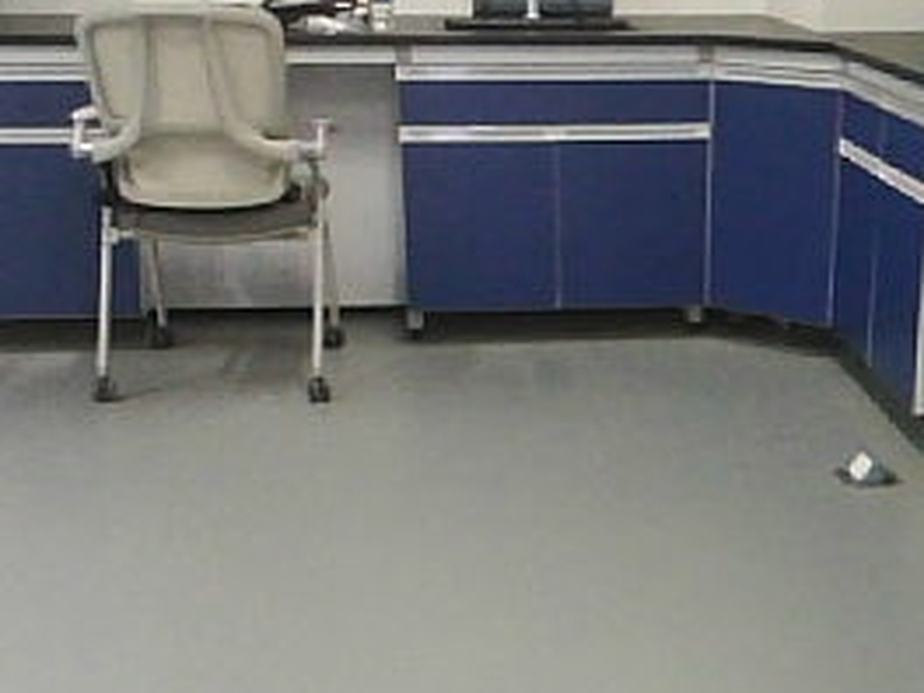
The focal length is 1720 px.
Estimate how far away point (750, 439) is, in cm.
369.6
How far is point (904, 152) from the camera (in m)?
3.598
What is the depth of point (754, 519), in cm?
322.7
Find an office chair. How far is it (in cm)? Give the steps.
Pixel: (208, 166)
Opposite edges: (100, 214), (327, 198)
Size in pixels = √((327 − 100)² + (214 − 198)²) = 228 px
Physical size ≈ 50.2 cm
Depth = focal length × physical size ÷ size in pixels = 1720 × 50.2 ÷ 228 = 378.7 cm
